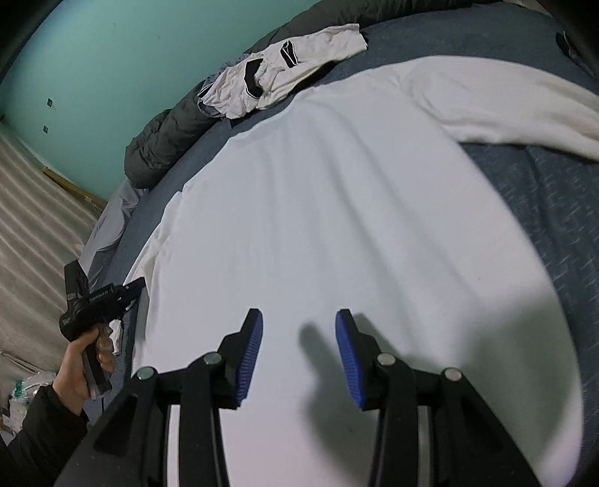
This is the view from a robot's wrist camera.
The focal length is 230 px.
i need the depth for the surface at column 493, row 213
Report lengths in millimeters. 94 mm
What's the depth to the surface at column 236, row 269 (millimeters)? 207 mm
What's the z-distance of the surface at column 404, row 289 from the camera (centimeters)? 11 cm
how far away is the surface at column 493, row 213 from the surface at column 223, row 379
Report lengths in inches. 6 in
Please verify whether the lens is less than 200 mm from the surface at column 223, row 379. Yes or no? yes
